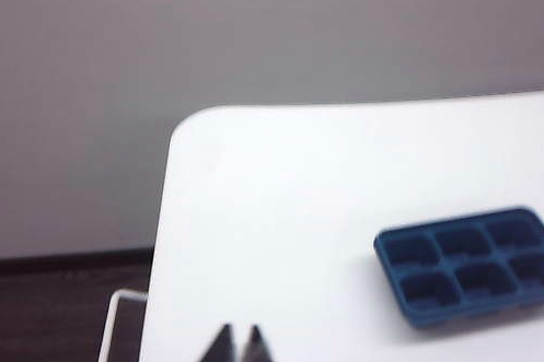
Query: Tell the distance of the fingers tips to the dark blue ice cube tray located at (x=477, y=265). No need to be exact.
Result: 0.25 meters
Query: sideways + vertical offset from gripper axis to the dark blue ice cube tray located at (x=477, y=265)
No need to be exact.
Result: 0.12 meters to the right / 0.14 meters down
